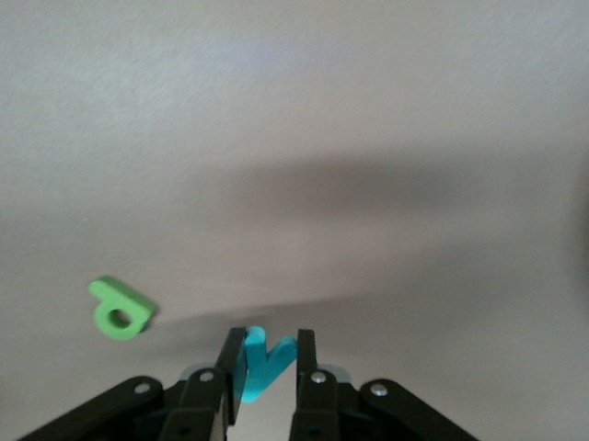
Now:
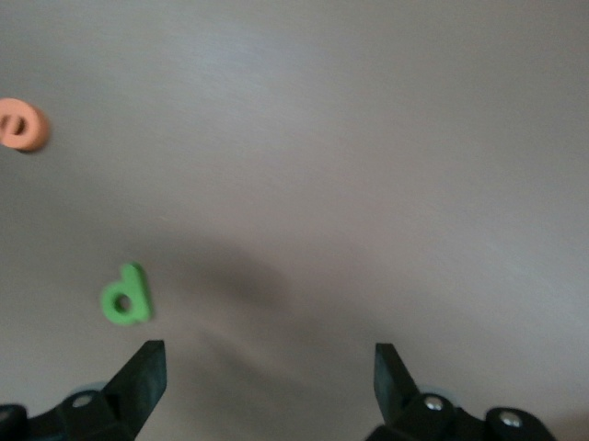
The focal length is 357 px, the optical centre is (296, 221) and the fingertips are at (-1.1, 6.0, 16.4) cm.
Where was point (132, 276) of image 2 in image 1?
[104, 289]
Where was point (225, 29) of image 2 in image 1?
out of view
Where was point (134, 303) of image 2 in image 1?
[129, 312]
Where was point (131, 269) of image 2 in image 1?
[99, 284]
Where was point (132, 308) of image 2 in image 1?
[131, 316]
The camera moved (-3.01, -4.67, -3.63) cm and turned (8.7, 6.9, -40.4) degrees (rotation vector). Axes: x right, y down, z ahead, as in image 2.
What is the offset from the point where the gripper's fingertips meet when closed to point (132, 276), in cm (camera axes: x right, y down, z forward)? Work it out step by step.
Match in image 1: (104, 289)
Lens distortion: small
Corrected for the turn = (104, 289) rotated by (-8.7, -6.9, 40.4) degrees = (28, 178)
Parallax in x = 28 - 132 = -104 px
Pixels from centre = 28 - 296 = -268 px
Depth = (focal length · move right - pixels from centre · move ahead) / parallax = (357 · (-3.01) - (-268) · (-3.63)) / (-104) = (-1074.57 - 972.84) / (-104) = -2047.41 / (-104) = 19.7 cm
Right of the camera = (x - centre x) · depth / focal length = (132 - 296) · 19.7 / 357 = -9.0 cm
Down from the camera = (y - centre y) · depth / focal length = (276 - 221) · 19.7 / 357 = 3.0 cm
From the fingertips = (right, down, depth) - fingertips = (-9.0, 3.0, 19.7) - (-1.1, 6.0, 16.4) = (-7.9, -3.0, 3.3) cm
If I closed now, would that point be between the fingertips? no
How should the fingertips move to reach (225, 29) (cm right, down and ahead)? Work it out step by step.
Match in image 1: out of view, so can't triangulate
Depth by eye ≈ 19.2 cm
Right of the camera = (x - centre x) · depth / focal length = (225 - 296) · 19.2 / 357 = -3.8 cm
Down from the camera = (y - centre y) · depth / focal length = (29 - 221) · 19.2 / 357 = -10.3 cm
From the fingertips = (right, down, depth) - fingertips = (-3.8, -10.3, 19.2) - (-1.1, 6.0, 16.4) = (-2.7, -16.3, 2.8) cm
If I closed now, would that point be between the fingertips? no
